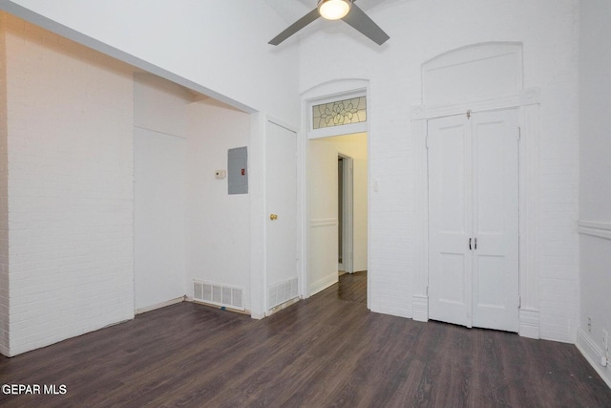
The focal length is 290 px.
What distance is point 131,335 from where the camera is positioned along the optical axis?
3084 millimetres

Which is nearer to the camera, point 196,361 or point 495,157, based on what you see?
point 196,361

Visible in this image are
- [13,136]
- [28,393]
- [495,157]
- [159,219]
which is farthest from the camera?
[159,219]

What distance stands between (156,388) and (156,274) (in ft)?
6.61

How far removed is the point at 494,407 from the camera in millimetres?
1957

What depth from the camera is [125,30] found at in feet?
7.13

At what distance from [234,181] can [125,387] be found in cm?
246

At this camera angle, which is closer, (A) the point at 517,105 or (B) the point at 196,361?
(B) the point at 196,361

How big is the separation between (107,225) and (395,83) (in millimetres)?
3874

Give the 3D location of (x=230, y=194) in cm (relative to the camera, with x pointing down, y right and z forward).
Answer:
(-13, -103, 397)

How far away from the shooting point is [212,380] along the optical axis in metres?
2.28

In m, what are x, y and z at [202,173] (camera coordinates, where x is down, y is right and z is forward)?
(-0.44, -1.49, 4.22)

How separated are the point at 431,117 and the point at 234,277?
3230 millimetres

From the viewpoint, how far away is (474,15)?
3.26m

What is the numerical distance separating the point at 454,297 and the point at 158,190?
4.03 metres

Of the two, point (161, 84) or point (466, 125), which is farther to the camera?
point (161, 84)

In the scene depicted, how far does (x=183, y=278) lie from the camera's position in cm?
431

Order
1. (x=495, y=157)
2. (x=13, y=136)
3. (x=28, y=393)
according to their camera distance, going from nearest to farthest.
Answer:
1. (x=28, y=393)
2. (x=13, y=136)
3. (x=495, y=157)

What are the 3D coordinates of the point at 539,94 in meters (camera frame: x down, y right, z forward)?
(-1.14, 2.42, 3.00)

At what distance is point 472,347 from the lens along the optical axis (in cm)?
281

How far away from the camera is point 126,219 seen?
352 centimetres

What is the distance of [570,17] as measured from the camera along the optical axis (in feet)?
9.45

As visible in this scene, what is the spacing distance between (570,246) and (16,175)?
17.4 ft
